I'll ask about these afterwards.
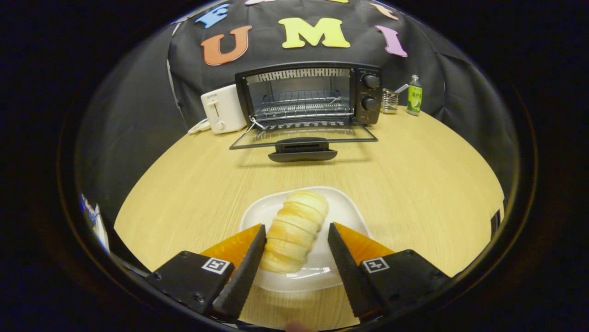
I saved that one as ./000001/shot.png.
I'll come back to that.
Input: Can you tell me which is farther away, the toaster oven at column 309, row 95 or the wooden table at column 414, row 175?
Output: toaster oven
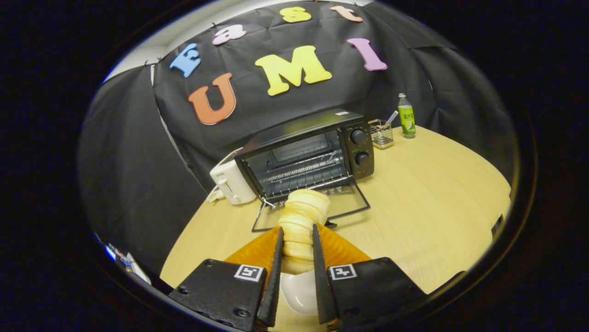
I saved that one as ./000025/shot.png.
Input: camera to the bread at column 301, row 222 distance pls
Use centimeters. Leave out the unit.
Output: 14.1
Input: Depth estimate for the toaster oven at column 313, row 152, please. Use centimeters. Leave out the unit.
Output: 53.2
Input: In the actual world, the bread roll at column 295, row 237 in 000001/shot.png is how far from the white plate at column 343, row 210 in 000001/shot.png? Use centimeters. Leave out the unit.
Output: 7.6
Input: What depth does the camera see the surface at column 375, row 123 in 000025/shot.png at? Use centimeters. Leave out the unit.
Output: 50.9
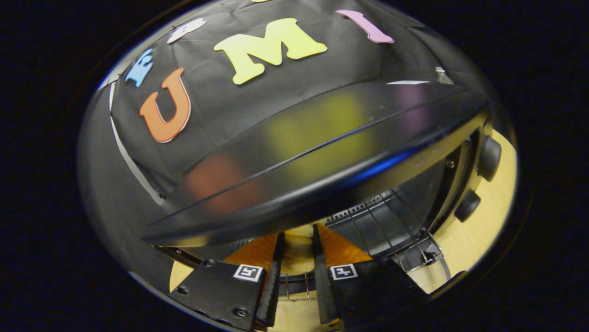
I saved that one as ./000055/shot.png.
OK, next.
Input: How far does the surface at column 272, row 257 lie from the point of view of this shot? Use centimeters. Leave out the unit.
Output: 8.7
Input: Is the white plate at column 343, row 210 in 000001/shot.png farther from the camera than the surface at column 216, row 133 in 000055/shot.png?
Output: Nope
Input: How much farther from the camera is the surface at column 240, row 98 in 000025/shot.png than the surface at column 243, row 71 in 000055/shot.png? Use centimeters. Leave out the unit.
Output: 30.3
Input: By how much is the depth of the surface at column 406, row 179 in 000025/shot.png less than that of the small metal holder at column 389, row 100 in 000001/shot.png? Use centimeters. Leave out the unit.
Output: 7.5
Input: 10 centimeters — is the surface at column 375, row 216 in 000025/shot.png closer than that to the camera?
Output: Nope
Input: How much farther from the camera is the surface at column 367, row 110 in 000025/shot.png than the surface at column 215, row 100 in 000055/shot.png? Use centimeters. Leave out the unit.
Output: 28.3
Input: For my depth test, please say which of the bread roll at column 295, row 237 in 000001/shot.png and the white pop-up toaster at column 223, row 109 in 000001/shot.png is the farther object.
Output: white pop-up toaster
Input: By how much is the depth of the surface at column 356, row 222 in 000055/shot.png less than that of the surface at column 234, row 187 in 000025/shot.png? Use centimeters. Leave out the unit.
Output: 24.9
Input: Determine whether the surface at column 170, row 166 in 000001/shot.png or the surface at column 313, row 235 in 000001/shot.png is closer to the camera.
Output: surface at column 313, row 235 in 000001/shot.png
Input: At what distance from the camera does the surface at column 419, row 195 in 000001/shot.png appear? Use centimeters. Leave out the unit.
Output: 16.4
